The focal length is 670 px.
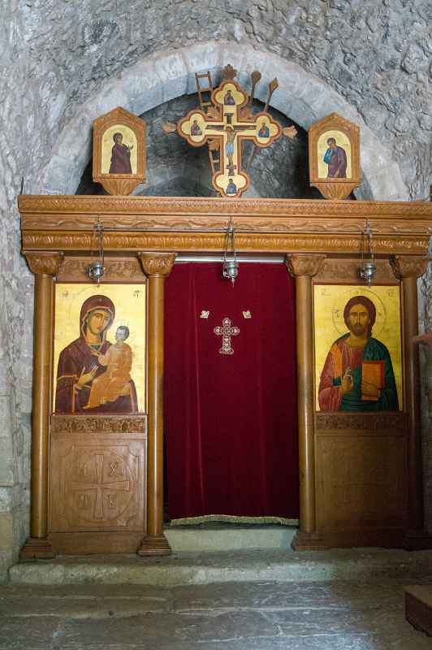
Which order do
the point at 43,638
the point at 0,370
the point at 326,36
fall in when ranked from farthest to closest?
the point at 326,36
the point at 0,370
the point at 43,638

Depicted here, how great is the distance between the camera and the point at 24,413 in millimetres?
4637

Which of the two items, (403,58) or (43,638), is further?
(403,58)

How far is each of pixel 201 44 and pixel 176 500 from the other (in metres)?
3.58

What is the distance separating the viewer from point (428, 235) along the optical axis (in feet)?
15.8

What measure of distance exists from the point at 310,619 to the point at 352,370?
1867 millimetres

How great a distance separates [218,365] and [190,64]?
2444mm

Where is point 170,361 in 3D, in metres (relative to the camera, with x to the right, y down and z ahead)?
(-0.34, 0.27, 4.90)

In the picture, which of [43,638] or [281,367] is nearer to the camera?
[43,638]

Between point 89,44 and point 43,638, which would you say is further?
point 89,44

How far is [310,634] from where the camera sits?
3342 mm

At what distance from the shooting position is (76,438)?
4.69 meters

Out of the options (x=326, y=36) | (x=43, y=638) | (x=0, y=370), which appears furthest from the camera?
(x=326, y=36)

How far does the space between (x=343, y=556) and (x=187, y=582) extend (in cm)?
106

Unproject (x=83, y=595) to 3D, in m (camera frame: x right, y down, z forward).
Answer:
(-0.79, 1.61, 3.98)

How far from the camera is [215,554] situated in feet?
15.1

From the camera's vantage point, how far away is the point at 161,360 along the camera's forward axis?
4746 mm

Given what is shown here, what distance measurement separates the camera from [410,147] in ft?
16.7

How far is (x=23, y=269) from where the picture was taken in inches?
185

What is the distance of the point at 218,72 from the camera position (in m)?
5.48

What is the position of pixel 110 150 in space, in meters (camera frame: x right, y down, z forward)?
(-0.77, -1.27, 4.88)

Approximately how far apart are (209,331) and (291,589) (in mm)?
1841

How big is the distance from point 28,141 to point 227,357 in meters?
2.06
